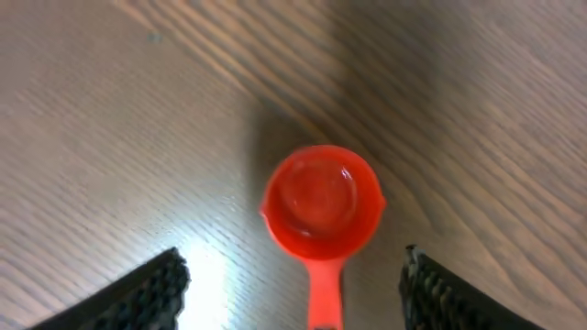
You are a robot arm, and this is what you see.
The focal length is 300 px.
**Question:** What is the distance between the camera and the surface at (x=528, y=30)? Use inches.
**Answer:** ~8.2in

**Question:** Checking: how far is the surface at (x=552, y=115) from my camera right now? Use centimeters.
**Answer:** ~20.7cm

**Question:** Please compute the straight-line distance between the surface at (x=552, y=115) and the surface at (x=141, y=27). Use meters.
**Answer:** ~0.282m

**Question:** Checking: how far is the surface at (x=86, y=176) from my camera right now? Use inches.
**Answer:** ~7.1in

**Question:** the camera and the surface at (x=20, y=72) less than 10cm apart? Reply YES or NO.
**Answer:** NO

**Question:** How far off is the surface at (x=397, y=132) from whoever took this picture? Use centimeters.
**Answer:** ~19.7cm

